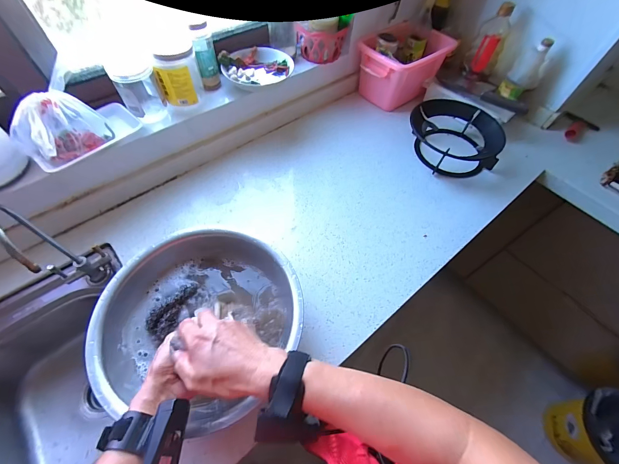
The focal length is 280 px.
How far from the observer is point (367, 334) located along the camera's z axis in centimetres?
53.0

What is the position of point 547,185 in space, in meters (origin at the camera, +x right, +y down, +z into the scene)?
(0.657, -0.129, 0.778)

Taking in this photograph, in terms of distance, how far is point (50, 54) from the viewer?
54.6cm

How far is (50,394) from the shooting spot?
59.3 centimetres

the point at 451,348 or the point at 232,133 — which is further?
the point at 451,348

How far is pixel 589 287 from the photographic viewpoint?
0.912m

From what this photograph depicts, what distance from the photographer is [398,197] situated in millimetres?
708

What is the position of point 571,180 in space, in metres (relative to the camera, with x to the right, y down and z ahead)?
(0.695, -0.137, 0.750)

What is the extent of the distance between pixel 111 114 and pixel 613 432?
1.807m

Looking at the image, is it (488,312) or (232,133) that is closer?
(232,133)

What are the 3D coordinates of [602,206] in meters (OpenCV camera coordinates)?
(0.753, -0.066, 0.726)

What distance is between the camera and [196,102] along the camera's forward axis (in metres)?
0.673

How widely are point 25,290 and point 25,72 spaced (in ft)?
1.380

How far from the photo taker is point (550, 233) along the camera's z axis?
2.921 ft

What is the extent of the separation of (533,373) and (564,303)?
0.382 meters

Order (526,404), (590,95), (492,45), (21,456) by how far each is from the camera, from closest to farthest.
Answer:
1. (21,456)
2. (492,45)
3. (590,95)
4. (526,404)

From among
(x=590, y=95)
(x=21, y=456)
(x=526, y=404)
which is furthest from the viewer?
(x=526, y=404)

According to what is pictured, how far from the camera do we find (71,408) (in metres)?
0.601

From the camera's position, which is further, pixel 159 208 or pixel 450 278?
pixel 450 278

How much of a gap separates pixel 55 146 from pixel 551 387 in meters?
1.771

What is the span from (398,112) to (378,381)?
81.2 cm

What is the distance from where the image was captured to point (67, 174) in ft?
1.876

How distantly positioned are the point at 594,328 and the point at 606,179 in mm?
573
